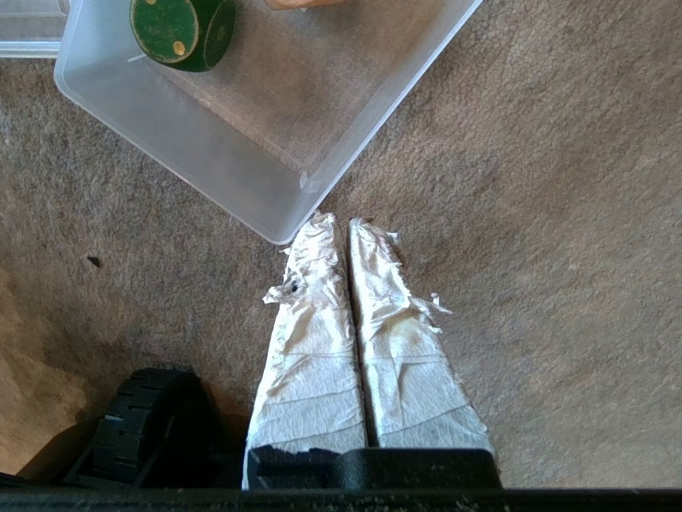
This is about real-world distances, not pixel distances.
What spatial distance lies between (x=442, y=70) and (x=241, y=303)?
0.917ft

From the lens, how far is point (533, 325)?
1.300 ft

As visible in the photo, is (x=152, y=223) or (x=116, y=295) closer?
(x=152, y=223)

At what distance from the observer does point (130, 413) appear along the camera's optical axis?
444mm

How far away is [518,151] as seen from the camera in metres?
0.325

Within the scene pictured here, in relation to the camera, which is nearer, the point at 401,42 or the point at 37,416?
the point at 401,42

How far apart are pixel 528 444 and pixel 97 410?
0.565 metres

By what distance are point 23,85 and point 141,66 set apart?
128 millimetres

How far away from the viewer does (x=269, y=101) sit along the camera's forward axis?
33.9 centimetres

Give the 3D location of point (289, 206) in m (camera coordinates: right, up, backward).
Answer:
(-0.040, 0.037, -0.339)

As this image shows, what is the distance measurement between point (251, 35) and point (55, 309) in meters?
0.416

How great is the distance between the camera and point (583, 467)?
1.543ft

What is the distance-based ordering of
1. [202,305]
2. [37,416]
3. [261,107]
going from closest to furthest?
[261,107] → [202,305] → [37,416]

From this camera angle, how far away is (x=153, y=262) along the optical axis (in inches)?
17.62

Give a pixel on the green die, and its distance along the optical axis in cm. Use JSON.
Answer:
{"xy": [181, 29], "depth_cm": 27.0}

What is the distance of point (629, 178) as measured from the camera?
0.320 meters

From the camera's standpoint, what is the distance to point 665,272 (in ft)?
1.145

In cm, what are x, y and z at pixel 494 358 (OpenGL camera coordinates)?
(13.6, -9.2, -42.3)
